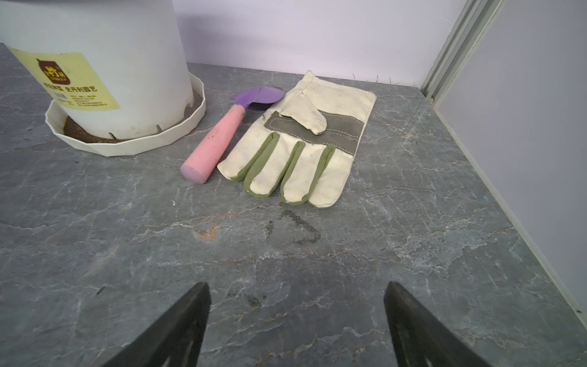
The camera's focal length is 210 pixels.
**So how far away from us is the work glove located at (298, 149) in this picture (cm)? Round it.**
~24 centimeters

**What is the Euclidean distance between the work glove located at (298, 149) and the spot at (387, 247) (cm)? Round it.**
~13 centimeters

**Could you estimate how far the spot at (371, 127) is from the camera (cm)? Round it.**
~30 centimeters

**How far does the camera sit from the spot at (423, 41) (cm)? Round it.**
~37 centimeters

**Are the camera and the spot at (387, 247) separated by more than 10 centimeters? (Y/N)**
Y

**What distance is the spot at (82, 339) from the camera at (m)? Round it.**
~0.13 meters

